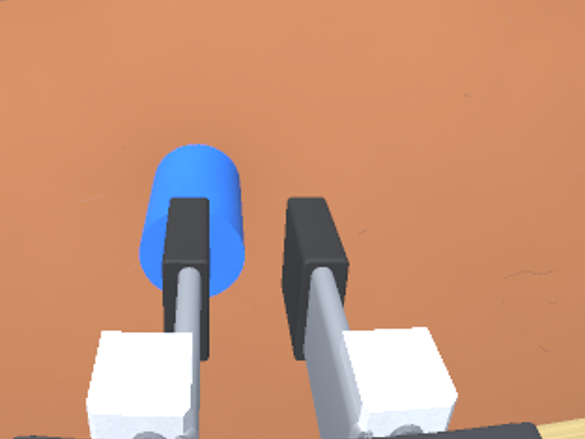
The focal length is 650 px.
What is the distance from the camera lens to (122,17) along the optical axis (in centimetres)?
19.4

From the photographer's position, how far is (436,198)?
23.7 centimetres

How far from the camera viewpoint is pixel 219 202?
0.608 feet

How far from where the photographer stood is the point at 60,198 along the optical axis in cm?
22.2

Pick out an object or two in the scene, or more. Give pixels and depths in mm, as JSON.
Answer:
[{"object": "cylinder", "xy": [206, 180], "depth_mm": 194}]
